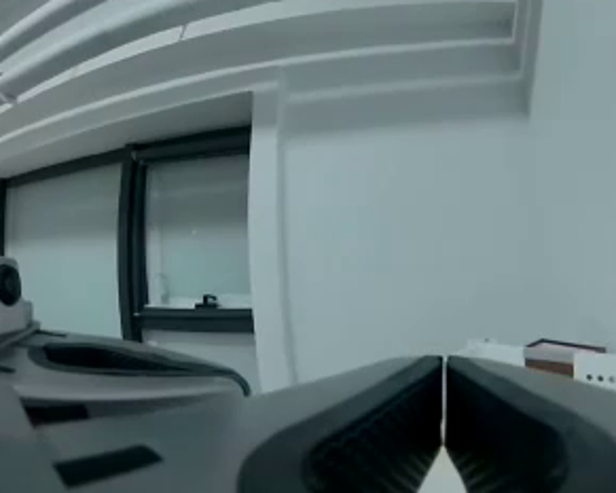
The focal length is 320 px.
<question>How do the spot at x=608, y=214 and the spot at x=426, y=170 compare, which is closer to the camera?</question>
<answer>spot at x=608, y=214</answer>
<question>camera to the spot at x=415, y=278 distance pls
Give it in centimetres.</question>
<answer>94</answer>
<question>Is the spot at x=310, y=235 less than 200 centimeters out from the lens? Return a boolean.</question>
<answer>true</answer>
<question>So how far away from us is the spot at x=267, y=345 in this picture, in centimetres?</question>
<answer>105</answer>
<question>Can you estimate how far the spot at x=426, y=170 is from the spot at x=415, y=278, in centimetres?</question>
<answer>34</answer>
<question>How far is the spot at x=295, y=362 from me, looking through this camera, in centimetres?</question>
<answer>106</answer>
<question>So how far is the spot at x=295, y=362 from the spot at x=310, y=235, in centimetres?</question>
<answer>41</answer>
